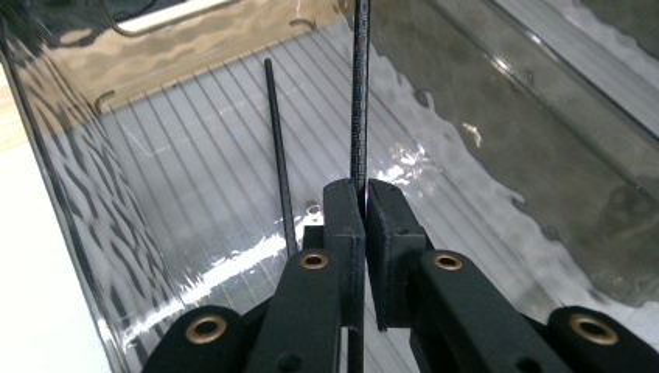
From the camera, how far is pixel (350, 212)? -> ~88 millimetres
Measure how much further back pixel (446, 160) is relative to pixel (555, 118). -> ~62 millimetres
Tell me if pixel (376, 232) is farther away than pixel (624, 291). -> no
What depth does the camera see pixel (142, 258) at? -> ~135 millimetres
